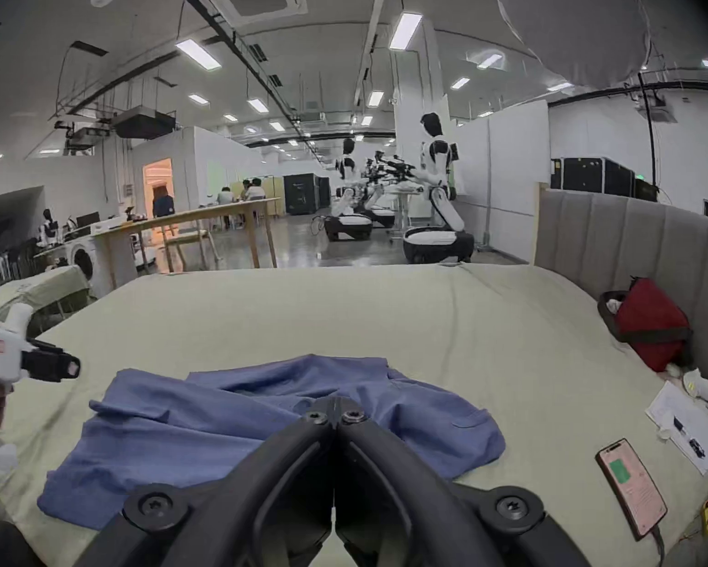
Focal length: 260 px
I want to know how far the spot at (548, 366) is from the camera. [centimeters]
39.4 centimeters or so.

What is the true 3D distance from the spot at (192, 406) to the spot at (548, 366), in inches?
That's roughly 24.0 inches.

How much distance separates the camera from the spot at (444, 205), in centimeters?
Estimated at 236.5 centimeters.

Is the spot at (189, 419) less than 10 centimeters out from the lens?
no

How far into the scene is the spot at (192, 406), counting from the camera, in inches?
Around 11.3 inches.

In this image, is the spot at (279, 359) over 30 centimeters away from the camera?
yes

